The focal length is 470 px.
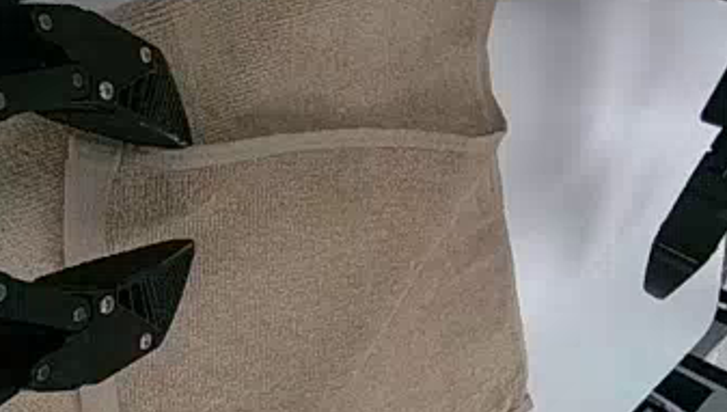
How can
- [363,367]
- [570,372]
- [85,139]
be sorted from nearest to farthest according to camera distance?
[85,139] < [363,367] < [570,372]

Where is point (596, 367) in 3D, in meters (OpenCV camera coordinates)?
(0.254, 0.177, 0.518)

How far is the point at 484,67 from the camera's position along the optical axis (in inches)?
11.70

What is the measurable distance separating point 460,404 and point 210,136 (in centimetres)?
30.1

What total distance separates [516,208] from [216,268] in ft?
0.757

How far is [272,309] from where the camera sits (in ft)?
0.850

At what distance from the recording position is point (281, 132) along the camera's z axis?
234 millimetres

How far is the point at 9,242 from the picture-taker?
18.3 cm

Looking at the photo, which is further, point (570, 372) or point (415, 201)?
point (570, 372)

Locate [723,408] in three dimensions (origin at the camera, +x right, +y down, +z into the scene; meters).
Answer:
(1.588, 0.894, 2.104)

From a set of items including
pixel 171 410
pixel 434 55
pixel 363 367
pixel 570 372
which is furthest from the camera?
pixel 570 372

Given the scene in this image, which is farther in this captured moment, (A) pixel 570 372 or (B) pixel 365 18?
(A) pixel 570 372

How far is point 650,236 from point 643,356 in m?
0.179

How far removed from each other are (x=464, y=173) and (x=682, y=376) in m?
2.628

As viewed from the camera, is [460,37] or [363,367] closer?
[460,37]

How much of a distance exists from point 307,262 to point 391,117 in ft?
0.312

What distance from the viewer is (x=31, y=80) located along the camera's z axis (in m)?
0.124

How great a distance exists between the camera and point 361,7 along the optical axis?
0.237 m

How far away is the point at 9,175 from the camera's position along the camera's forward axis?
0.580 feet

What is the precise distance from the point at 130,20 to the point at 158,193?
0.241 ft

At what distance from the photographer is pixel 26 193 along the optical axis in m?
0.181

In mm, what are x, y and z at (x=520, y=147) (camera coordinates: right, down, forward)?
(115, -43, 344)

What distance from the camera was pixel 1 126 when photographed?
0.170 m
